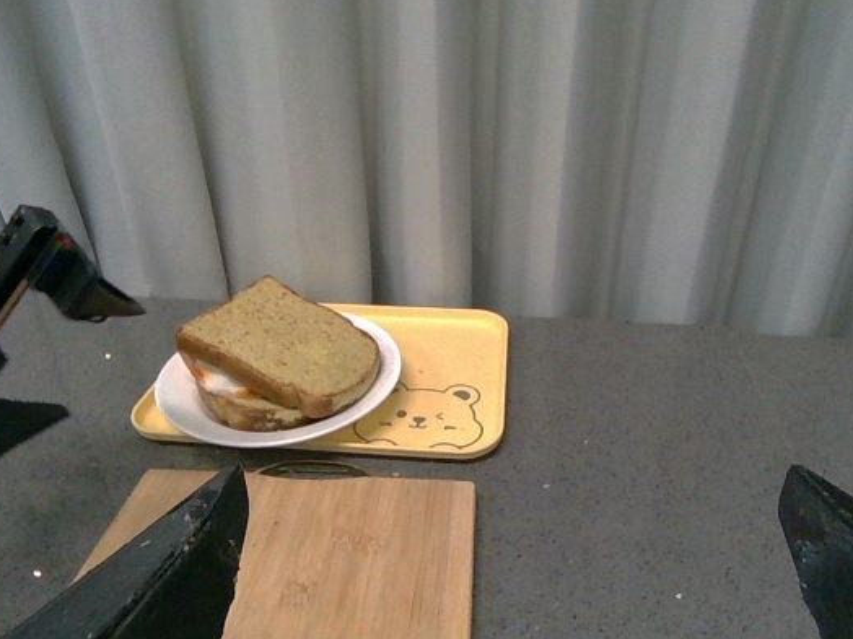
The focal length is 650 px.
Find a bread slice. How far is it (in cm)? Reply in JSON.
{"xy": [300, 353], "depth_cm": 52.2}
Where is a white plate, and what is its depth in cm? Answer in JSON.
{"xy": [176, 394], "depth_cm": 53.9}
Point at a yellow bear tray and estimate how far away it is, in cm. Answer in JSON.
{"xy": [443, 410], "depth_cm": 55.8}
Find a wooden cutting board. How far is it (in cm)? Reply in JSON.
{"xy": [350, 613], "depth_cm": 37.0}
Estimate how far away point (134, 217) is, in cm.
68.0
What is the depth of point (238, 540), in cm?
9.6
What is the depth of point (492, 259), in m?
0.715
